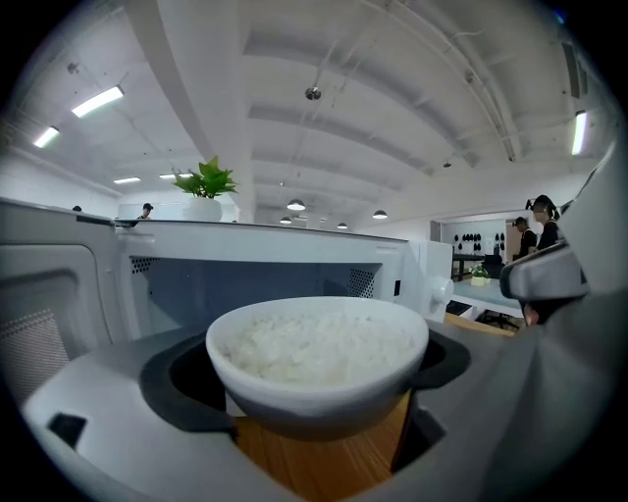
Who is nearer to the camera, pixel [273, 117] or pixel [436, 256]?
pixel [436, 256]
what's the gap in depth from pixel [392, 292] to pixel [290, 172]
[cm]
403.0
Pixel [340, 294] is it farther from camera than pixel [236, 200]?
no
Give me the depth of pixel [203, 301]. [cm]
29.3
